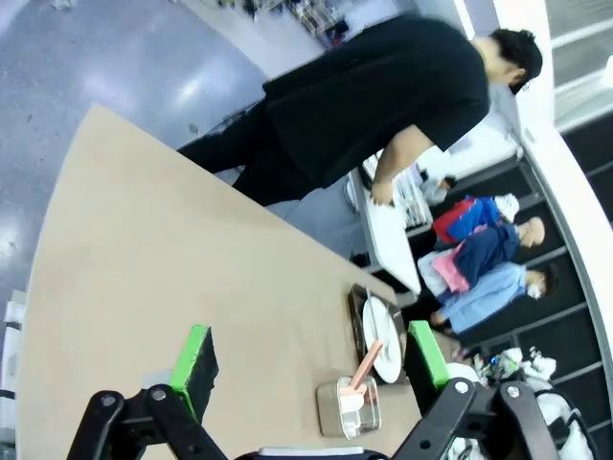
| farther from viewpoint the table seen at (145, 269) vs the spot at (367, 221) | spot at (367, 221) |
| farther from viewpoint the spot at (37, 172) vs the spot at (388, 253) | spot at (388, 253) |
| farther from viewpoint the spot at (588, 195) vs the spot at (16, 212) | spot at (588, 195) |
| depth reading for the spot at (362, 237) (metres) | 3.93 |
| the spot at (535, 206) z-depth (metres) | 4.00 |
